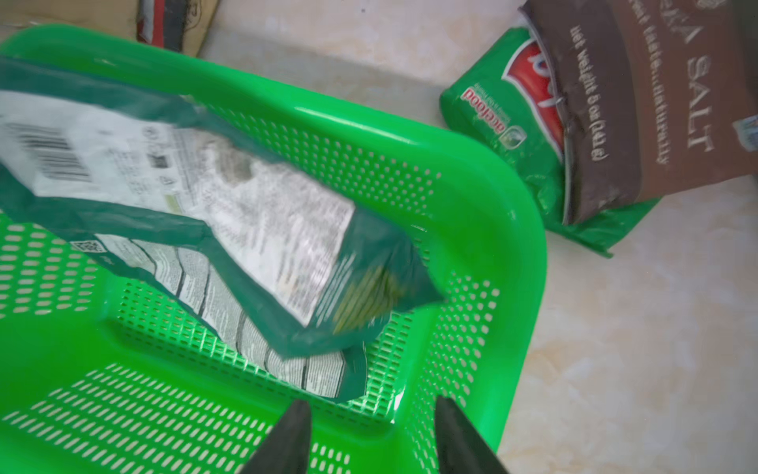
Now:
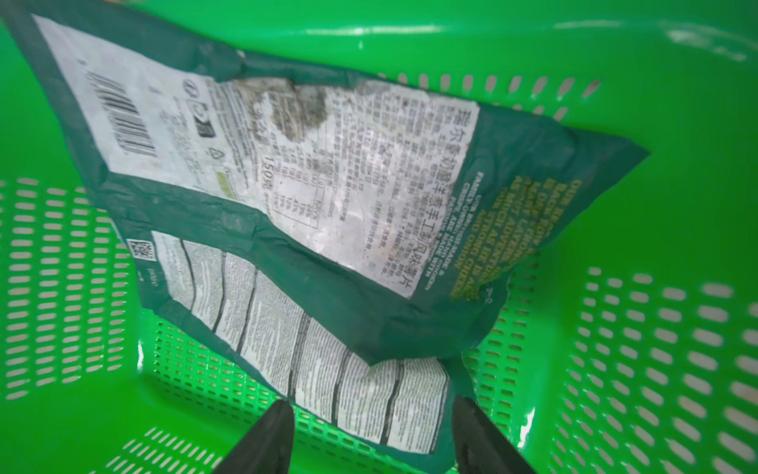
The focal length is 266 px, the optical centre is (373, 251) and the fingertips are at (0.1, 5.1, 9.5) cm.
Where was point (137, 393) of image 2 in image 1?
[100, 334]
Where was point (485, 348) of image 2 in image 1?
[384, 337]
